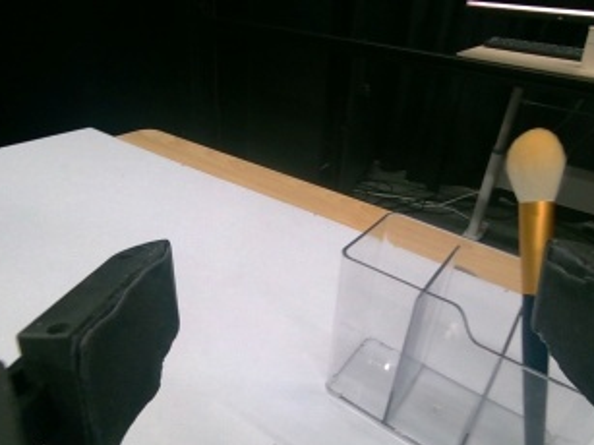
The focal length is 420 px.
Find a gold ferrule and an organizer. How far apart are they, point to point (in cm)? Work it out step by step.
Gold ferrule: pixel (538, 209), depth ~ 20.2 cm
Organizer: pixel (426, 372), depth ~ 20.5 cm
Offset across the image ~ 9.6 cm
Depth offset = 20.5 - 20.2 = 0.3 cm
Distance = sqrt(offset across the image**2 + depth offset**2) = sqrt(9.6**2 + 0.3**2) = 9.6 cm
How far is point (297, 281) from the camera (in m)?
0.35
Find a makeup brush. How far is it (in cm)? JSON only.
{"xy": [534, 159], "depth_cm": 19.9}
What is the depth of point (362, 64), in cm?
146.6
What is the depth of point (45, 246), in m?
0.36
